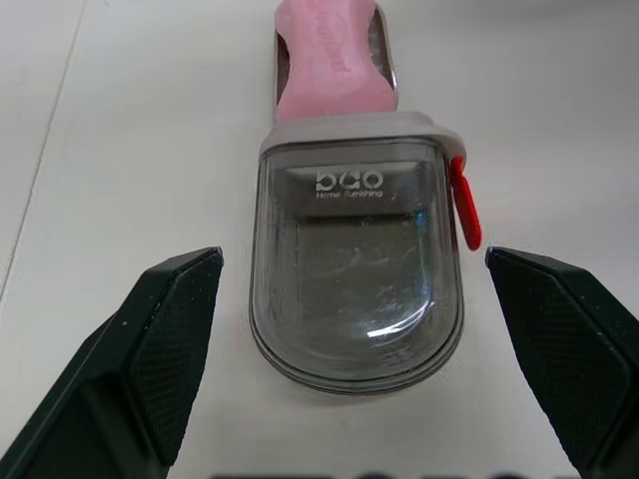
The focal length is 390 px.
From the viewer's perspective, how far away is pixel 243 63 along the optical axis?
7.12 inches

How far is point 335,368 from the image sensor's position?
10.2 cm

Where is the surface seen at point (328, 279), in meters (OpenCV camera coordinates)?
(0.002, 0.012, 0.112)

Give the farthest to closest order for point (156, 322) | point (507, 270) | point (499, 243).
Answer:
1. point (499, 243)
2. point (507, 270)
3. point (156, 322)

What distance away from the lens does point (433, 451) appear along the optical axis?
94mm

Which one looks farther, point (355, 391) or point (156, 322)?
point (355, 391)

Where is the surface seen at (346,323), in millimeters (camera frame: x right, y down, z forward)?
(7, 23, 106)

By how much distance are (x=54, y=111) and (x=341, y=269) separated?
0.592ft

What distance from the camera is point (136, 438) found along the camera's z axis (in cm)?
6.0

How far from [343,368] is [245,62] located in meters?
0.147

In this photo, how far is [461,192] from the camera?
0.122 metres

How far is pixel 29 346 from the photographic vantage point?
13.5cm

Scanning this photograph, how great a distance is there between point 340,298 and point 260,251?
0.029m

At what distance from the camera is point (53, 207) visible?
0.166 meters

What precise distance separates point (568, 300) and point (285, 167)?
8.6cm

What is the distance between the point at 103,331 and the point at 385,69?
146 mm

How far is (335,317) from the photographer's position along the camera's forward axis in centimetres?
10.7

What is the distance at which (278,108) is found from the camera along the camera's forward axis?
15.0cm

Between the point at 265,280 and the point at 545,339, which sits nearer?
the point at 545,339

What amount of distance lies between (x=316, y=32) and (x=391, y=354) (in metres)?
0.127

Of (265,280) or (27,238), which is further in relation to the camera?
(27,238)

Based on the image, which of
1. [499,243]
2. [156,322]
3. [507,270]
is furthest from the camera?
[499,243]

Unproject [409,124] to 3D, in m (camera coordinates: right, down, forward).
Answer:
(0.027, -0.035, 0.120)
